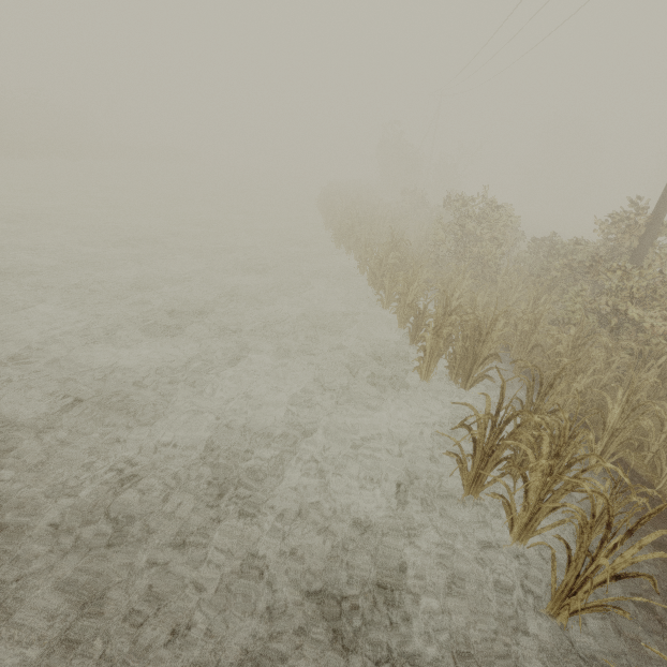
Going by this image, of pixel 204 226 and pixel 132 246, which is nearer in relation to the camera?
pixel 132 246

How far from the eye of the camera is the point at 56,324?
7291 millimetres

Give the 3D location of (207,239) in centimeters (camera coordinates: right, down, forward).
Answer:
(-563, -420, 1540)

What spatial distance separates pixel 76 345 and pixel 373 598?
6.77 m

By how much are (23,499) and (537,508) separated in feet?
19.4

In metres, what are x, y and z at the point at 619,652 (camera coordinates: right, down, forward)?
(2.83, 3.16, 3.36)

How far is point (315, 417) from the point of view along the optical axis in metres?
5.88

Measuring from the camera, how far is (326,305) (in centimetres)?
1050

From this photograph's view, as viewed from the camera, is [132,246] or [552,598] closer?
[552,598]

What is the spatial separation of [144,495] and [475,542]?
162 inches

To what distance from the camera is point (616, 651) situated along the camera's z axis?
3.37 metres

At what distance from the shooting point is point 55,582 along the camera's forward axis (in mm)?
3258

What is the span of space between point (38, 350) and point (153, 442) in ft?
11.6

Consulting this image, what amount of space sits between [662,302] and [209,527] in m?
9.60

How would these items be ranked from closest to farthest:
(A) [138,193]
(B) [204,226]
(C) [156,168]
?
(B) [204,226] < (A) [138,193] < (C) [156,168]

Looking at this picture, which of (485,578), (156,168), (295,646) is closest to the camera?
(295,646)

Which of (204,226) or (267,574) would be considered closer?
(267,574)

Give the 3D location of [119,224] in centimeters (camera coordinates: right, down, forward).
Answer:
(-969, -493, 1563)

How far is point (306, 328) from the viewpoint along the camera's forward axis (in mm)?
8871

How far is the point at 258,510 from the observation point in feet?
13.8
